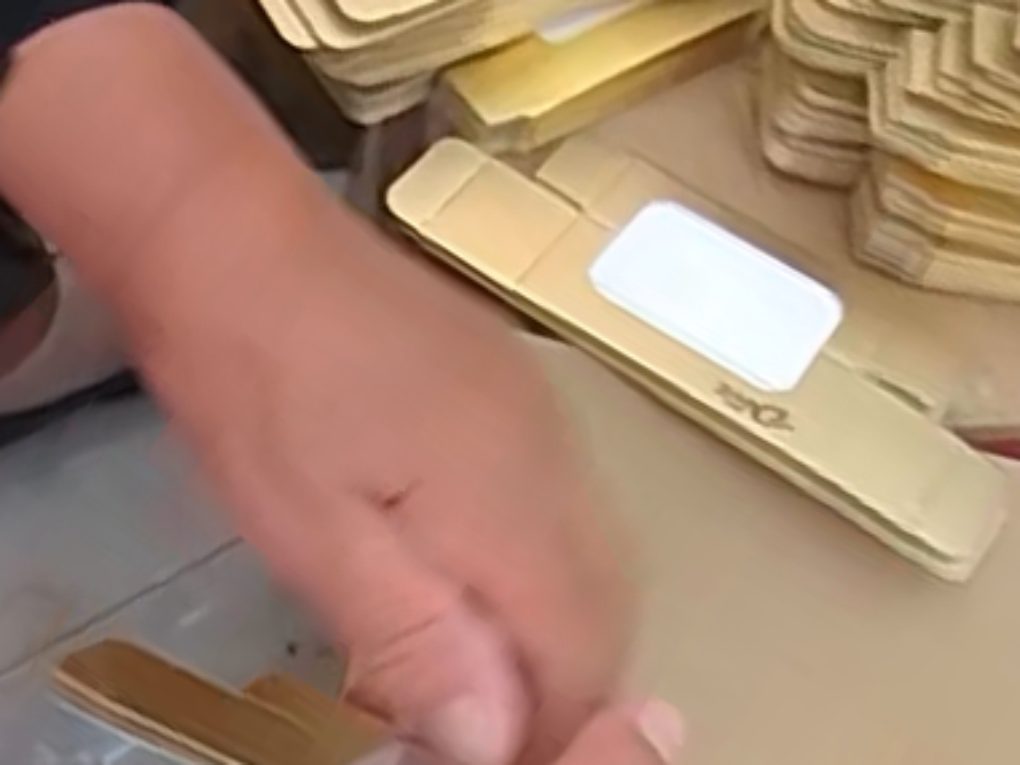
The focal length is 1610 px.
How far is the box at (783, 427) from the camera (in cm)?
50.6
